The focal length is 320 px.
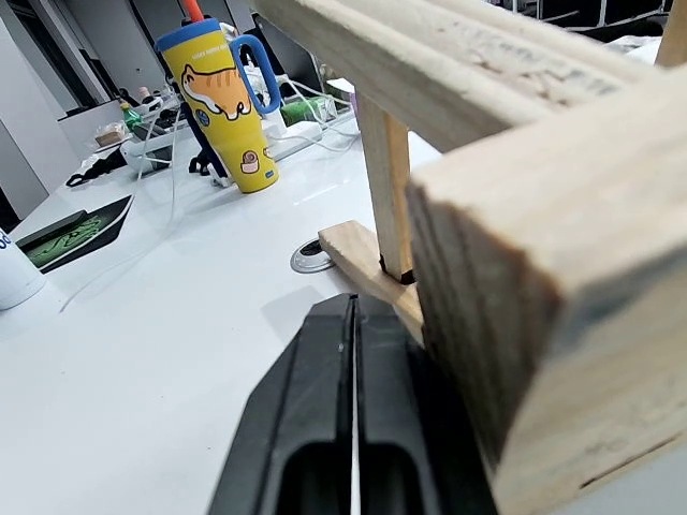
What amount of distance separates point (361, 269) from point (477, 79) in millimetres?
138

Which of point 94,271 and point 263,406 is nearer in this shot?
point 263,406

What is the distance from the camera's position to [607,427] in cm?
6.9

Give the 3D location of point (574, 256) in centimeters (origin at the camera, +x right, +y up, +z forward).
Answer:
(2.6, 0.3, 3.7)

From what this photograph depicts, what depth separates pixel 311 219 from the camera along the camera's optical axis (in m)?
0.363

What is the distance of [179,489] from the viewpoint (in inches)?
6.48

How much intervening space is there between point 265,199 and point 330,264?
23.3 centimetres

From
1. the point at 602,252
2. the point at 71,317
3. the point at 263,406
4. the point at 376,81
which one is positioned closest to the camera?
the point at 602,252

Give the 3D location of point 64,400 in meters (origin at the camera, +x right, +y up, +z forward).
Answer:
(-0.214, -0.090, 0.243)

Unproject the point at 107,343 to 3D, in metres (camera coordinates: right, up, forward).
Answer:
(-0.213, -0.055, 0.286)

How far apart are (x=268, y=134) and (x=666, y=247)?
0.600m

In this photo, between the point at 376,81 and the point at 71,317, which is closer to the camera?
the point at 376,81

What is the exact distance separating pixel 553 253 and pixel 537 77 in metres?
0.049

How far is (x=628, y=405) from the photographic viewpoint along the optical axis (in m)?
0.063

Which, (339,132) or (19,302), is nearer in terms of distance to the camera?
(19,302)

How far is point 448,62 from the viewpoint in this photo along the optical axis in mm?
76

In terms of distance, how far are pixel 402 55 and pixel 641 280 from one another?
0.076 metres

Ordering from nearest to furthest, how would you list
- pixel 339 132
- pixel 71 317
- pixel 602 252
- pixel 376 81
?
pixel 602 252, pixel 376 81, pixel 71 317, pixel 339 132

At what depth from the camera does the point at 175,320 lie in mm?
285

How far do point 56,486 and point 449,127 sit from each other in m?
0.273

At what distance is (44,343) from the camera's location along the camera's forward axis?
1.048 ft

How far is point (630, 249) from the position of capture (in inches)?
1.47

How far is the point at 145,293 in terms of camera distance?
34.0 centimetres
